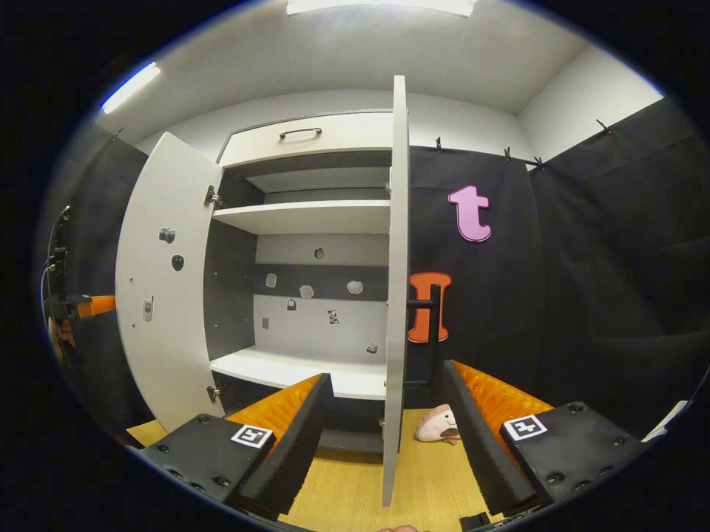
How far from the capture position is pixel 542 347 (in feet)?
2.27

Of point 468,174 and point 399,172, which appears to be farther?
point 468,174

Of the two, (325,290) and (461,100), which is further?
(461,100)

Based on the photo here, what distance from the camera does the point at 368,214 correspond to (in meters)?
0.51

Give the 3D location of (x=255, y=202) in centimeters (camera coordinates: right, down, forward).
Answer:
(-33.1, -23.6, 70.8)

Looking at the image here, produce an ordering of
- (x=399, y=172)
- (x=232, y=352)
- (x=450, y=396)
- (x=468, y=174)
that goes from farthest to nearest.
(x=468, y=174), (x=232, y=352), (x=399, y=172), (x=450, y=396)

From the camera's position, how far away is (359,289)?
714mm

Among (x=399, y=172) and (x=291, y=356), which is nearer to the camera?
(x=399, y=172)

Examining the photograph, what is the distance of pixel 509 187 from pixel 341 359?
103.0cm

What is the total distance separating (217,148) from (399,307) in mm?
2384

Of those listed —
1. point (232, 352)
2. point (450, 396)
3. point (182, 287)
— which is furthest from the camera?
point (232, 352)

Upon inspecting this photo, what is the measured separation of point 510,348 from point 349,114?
1058 mm

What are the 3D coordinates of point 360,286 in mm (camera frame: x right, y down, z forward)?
(16, 70, 715)

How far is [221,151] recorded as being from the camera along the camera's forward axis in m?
0.54

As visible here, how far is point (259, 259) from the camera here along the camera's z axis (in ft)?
2.56

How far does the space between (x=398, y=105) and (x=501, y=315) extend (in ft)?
2.86

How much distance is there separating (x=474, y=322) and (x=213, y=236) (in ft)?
3.04

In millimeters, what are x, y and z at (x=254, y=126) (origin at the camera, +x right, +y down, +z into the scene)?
(-312, -463, 543)

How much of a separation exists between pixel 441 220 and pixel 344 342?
621 mm

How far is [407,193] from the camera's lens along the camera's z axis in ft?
0.65

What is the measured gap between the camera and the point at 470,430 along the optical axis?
6.9 centimetres

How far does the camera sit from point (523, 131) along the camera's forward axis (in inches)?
57.91

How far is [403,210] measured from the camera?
19.5cm
